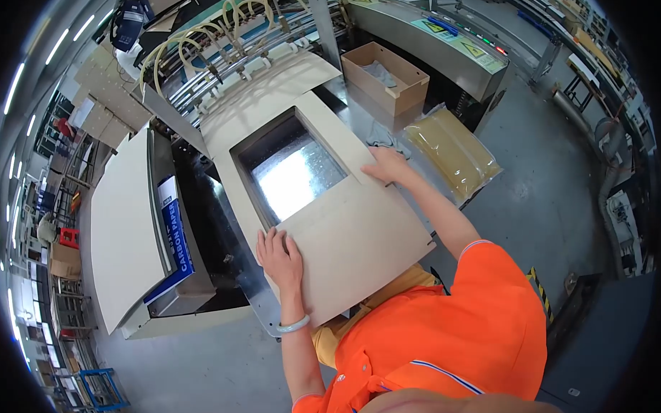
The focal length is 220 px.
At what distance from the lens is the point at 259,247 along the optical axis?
0.47 metres

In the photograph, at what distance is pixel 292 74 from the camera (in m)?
0.62

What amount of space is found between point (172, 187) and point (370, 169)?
1.516ft

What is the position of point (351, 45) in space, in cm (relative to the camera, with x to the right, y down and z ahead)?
(8.8, -65.2, 71.8)

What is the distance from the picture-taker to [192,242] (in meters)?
0.47

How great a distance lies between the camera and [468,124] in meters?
0.61

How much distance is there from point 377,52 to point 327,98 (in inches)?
10.12

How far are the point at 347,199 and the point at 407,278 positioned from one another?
0.26 metres

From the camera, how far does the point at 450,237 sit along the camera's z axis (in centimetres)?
36.8

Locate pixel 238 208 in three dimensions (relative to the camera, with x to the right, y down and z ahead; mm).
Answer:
(-232, 6, 526)

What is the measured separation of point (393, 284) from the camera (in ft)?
1.69

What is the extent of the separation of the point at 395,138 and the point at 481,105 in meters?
0.34

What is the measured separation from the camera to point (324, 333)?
0.52 metres

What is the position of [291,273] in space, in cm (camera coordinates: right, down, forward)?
(-7.8, 13.6, 42.5)

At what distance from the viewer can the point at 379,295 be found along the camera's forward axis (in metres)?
0.52

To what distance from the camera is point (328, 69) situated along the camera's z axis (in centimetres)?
60.0
